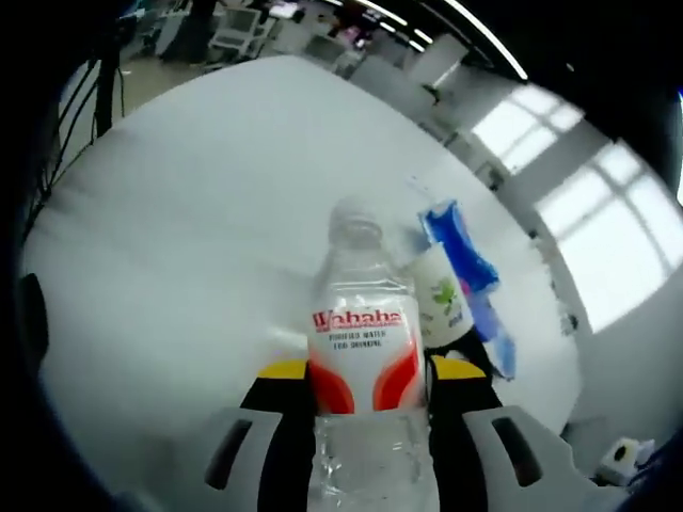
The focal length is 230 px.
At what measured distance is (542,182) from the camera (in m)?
2.127

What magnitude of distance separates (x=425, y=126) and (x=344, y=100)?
266.3cm

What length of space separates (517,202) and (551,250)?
2.738ft

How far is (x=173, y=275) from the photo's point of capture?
0.118m

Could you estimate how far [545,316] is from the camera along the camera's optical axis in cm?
66.6

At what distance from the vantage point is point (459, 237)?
11.31 inches

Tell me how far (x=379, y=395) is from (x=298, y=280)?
0.419ft

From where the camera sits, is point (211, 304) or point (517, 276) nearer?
point (211, 304)

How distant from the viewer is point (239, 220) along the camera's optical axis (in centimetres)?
17.3

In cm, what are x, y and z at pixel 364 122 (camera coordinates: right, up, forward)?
(0.0, 34.1, 47.4)

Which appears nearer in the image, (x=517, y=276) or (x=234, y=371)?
(x=234, y=371)

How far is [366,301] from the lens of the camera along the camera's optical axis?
88mm

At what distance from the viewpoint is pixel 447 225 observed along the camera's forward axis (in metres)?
0.295

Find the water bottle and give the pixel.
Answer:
(366, 352)

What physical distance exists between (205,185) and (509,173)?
11.697 feet

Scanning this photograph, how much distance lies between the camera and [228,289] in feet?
0.465

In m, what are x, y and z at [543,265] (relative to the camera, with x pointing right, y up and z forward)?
(1.293, -0.016, 1.261)

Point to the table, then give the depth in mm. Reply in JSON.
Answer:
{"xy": [192, 213], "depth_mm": 147}

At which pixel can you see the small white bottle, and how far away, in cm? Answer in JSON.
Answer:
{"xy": [443, 299], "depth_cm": 19.6}

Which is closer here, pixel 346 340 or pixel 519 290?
pixel 346 340
